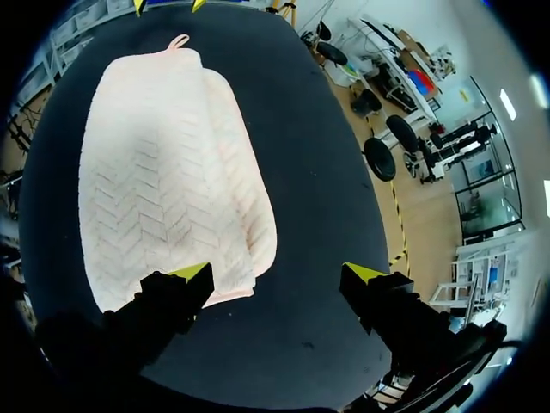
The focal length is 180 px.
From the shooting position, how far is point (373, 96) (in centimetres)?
135.5

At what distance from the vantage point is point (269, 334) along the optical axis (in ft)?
0.577

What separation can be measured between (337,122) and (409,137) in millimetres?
957

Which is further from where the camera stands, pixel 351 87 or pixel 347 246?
pixel 351 87

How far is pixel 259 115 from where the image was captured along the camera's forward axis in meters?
0.240

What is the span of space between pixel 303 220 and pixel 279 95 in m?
0.210

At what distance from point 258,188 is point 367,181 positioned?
7.89 inches

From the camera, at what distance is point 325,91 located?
31.4 cm

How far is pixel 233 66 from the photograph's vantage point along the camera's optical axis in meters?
0.247

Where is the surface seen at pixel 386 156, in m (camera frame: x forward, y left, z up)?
(0.997, -0.692, 0.317)

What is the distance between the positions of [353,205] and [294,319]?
187 mm

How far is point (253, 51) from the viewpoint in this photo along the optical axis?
0.275 meters

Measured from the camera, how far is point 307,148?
25.7 centimetres

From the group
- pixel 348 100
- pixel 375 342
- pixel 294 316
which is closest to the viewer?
pixel 294 316

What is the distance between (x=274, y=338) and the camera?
0.176 meters

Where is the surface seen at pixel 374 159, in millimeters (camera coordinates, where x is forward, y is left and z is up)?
(952, -566, 272)

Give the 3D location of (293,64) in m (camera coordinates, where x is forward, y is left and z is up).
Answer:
(0.304, -0.030, 0.301)

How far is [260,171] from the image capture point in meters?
0.221

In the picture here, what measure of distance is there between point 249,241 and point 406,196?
1974mm

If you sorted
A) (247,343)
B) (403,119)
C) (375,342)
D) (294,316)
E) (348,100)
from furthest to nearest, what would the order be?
(348,100)
(403,119)
(375,342)
(294,316)
(247,343)

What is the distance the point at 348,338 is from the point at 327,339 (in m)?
0.043

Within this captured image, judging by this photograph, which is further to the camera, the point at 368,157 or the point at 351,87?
the point at 351,87

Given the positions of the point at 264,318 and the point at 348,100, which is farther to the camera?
the point at 348,100
